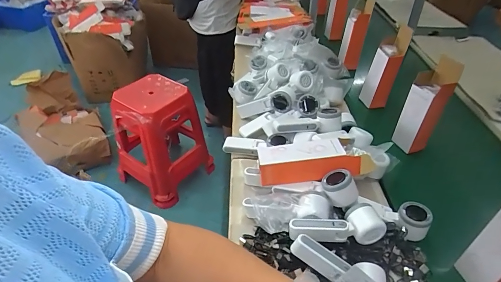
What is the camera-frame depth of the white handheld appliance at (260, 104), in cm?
85.7
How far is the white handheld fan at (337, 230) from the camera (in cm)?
57.1
